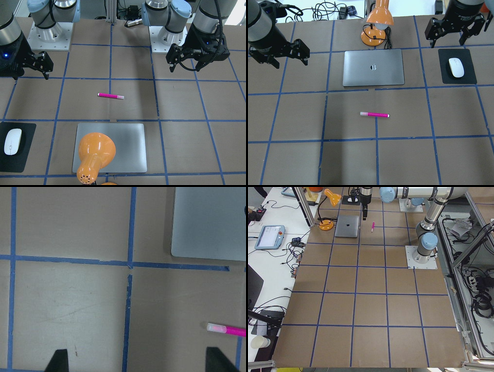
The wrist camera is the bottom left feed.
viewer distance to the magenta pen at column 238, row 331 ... 47.2 centimetres
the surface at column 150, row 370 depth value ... 48.6 centimetres
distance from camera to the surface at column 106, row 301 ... 46.6 centimetres
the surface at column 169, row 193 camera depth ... 44.8 centimetres
